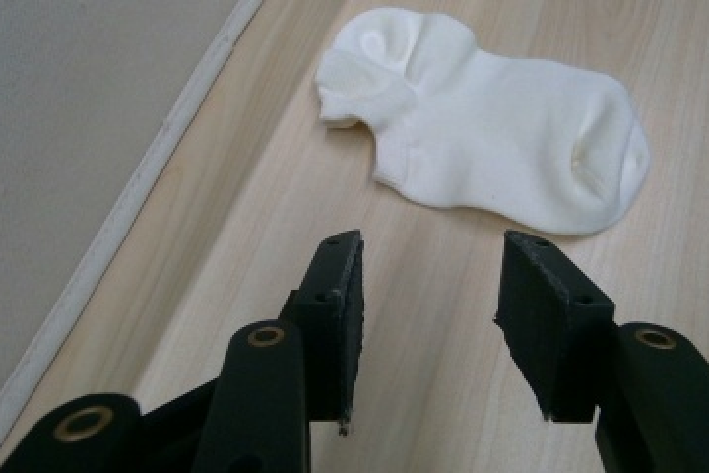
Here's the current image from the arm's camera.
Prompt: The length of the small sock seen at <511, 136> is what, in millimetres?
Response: About 148mm.

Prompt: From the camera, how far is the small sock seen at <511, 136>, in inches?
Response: About 7.5in.

